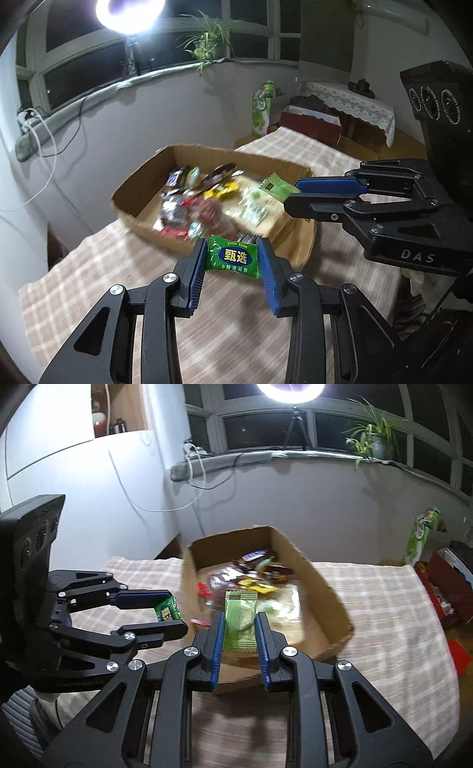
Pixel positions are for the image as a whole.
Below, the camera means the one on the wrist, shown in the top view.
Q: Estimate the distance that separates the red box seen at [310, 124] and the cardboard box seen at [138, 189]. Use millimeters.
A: 791 millimeters
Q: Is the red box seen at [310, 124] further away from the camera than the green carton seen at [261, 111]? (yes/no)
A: no
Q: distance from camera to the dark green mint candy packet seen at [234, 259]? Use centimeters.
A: 11.1 centimeters
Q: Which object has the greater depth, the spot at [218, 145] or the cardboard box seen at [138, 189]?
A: the spot at [218, 145]
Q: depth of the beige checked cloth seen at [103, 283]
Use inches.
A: 7.2 inches
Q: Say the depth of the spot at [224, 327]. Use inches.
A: 6.2 inches
